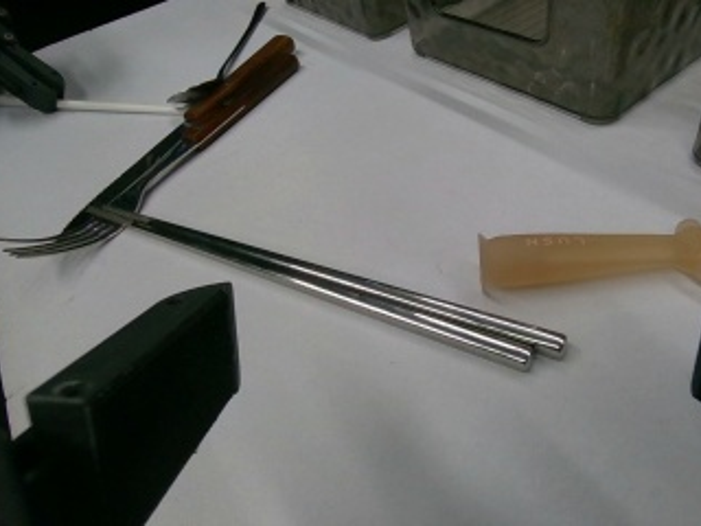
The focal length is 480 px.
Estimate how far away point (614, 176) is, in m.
0.201
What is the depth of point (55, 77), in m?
0.342
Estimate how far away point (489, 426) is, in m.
0.141
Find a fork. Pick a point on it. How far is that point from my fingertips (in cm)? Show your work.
Where the fingertips would meet: pixel (453, 300), depth ≈ 11.2 cm
Fork: pixel (270, 69), depth ≈ 30.8 cm
Ahead = object depth − fingertip depth = 30.8 − 11.2 = 19.6 cm
Right of the fingertips ≈ -10.3 cm
Down from the fingertips ≈ -13.6 cm
Total distance = √(ahead² + right² + down²) = √(19.6² + (-10.3)² + (-13.6)²) = 26.0 cm
